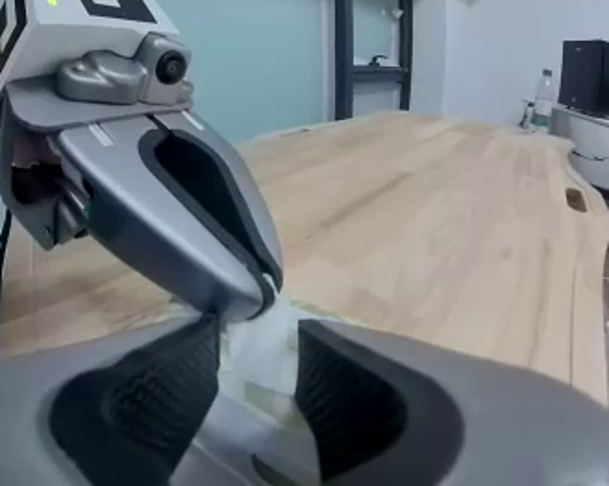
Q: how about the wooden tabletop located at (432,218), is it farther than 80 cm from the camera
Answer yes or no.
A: no
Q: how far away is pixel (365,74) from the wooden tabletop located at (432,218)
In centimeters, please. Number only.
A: 151.6
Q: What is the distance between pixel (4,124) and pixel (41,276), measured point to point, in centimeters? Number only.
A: 25.0
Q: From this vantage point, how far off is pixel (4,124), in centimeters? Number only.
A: 6.1
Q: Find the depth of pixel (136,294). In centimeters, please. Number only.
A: 22.8
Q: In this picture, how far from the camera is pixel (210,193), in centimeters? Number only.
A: 13.3
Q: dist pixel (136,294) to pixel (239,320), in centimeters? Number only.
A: 16.8
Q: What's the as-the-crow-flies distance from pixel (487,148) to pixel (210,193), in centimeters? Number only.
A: 76.3
